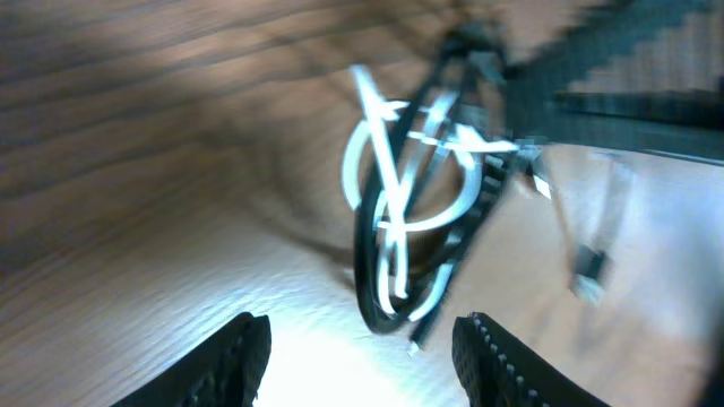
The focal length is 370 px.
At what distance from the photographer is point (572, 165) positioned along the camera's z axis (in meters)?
0.26

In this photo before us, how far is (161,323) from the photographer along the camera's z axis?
13.7 cm

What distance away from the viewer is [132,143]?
0.14 metres

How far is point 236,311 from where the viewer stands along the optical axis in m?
0.15

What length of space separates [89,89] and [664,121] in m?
0.18

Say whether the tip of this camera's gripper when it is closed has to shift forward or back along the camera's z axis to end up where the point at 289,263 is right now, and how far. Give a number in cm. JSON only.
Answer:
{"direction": "forward", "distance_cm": 6.6}

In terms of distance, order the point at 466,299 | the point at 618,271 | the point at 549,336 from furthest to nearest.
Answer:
the point at 618,271 → the point at 549,336 → the point at 466,299

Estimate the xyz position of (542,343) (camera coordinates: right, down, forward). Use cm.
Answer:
(11.6, 9.1, 23.7)

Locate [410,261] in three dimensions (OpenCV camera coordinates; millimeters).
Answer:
(24, 30, 192)

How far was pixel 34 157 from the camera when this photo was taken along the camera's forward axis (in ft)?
0.40

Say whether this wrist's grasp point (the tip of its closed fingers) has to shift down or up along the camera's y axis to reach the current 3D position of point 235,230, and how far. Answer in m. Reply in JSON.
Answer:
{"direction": "up", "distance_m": 0.023}

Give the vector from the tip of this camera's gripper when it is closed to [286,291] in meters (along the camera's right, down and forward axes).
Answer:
(-0.033, 0.004, 0.065)

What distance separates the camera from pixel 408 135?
0.20 m

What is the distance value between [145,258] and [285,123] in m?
0.08

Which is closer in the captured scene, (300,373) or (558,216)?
(300,373)

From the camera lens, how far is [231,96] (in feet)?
0.51

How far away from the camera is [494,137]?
0.747 feet

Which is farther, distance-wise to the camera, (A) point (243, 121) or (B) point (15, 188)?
(A) point (243, 121)

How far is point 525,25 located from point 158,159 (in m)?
0.24

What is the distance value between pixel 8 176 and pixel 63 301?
0.04 meters

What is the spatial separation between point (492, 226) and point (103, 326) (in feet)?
0.64

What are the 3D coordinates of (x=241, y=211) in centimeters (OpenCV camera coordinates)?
(-5.1, 0.3, 15.4)

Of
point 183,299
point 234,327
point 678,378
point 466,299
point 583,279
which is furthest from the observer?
point 678,378

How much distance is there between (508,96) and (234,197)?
0.11 meters

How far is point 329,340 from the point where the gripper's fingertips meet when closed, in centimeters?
8.0

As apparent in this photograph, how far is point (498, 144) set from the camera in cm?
22.9

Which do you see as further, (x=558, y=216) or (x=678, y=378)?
(x=678, y=378)
